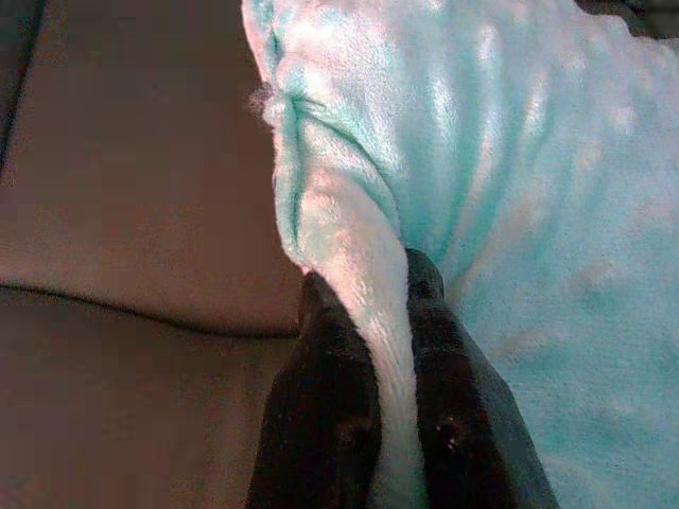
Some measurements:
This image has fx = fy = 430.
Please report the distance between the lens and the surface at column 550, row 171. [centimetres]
10.5 centimeters.
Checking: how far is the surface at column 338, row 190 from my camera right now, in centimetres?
8.4 centimeters.
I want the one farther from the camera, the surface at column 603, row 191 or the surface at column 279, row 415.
The surface at column 603, row 191.
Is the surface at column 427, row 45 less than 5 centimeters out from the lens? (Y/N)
N.
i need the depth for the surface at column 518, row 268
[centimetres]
9.8 centimeters.
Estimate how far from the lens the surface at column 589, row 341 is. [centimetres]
9.0 centimeters.
